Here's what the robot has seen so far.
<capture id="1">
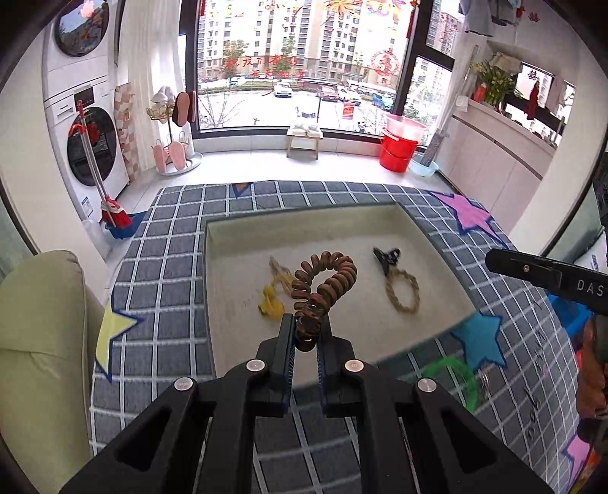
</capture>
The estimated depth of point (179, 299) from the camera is 23.0 cm.
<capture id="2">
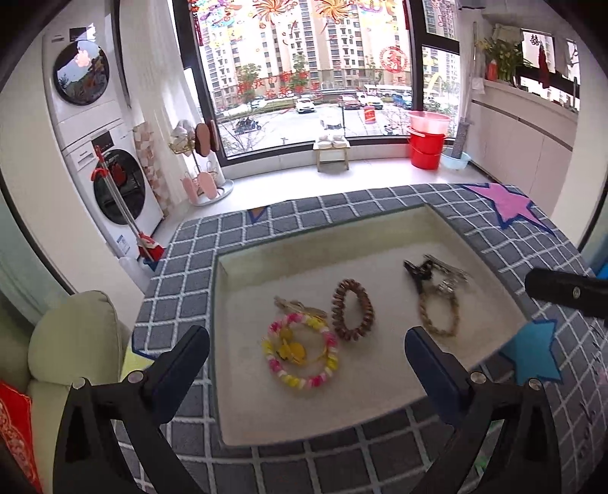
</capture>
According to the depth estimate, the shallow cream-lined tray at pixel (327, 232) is 27.8 cm from the camera.
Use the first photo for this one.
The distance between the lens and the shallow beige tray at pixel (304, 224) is 31.0 cm.
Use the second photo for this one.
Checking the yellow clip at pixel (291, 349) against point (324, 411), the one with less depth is point (324, 411).
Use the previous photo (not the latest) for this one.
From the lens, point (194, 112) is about 128.0 cm away.
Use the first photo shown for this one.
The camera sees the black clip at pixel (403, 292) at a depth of 26.5 cm.
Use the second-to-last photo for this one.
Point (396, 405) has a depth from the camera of 6.3 cm.
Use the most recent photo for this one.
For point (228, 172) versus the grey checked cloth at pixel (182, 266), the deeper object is point (228, 172).
